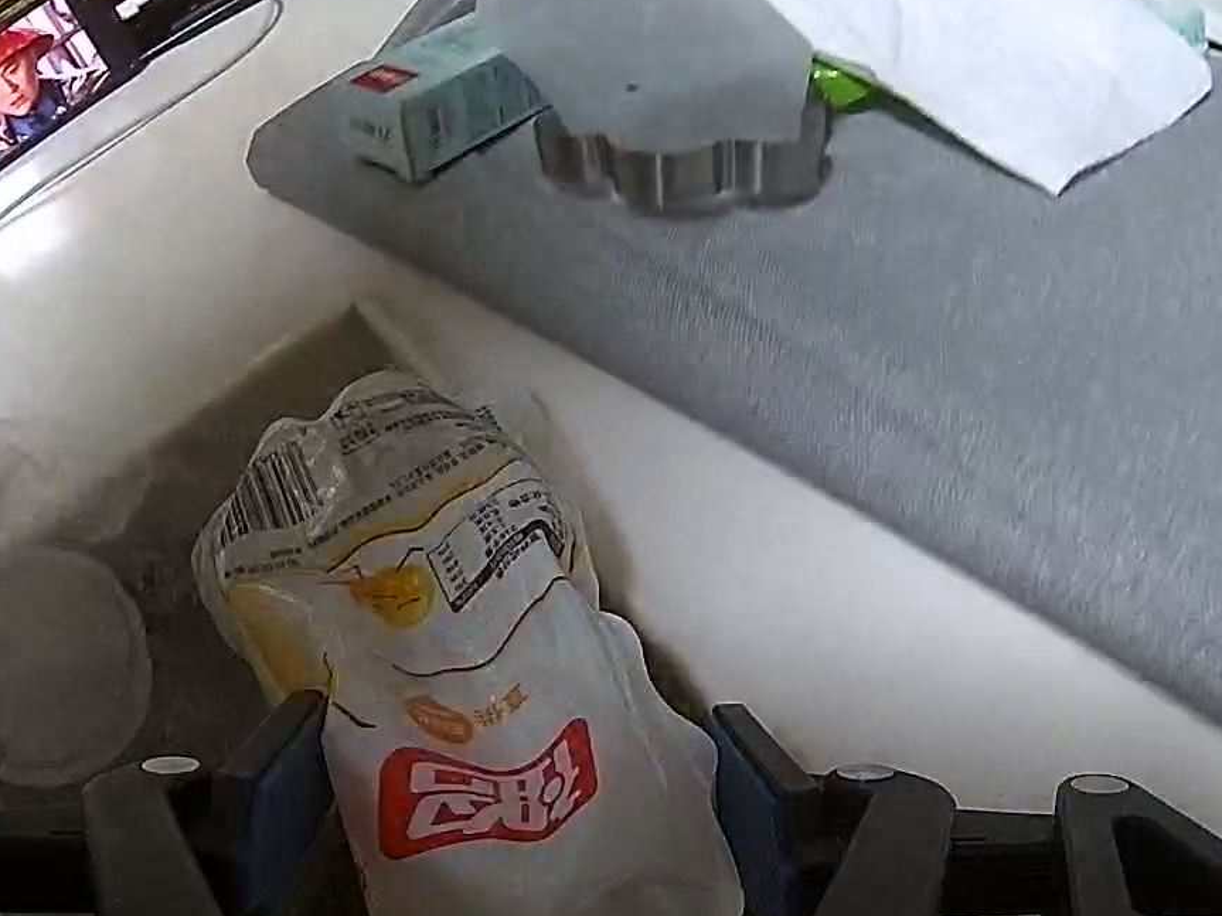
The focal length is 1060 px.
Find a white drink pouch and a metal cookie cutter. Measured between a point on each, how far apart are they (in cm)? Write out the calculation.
White drink pouch: pixel (463, 661), depth ≈ 14.0 cm
Metal cookie cutter: pixel (676, 173), depth ≈ 27.0 cm
Difference across the image ≈ 11.4 cm
Depth difference = 27.0 − 14.0 = 13.0 cm
Straight-line distance = √(difference across the image² + depth difference²) = √(11.4² + 13.0²) = 17.3 cm
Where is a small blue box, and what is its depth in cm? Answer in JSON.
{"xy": [449, 102], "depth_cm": 31.1}
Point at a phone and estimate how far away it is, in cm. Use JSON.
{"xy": [10, 95], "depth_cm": 58.4}
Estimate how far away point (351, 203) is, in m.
0.34
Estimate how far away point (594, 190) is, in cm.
29.0
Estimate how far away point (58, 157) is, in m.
0.56
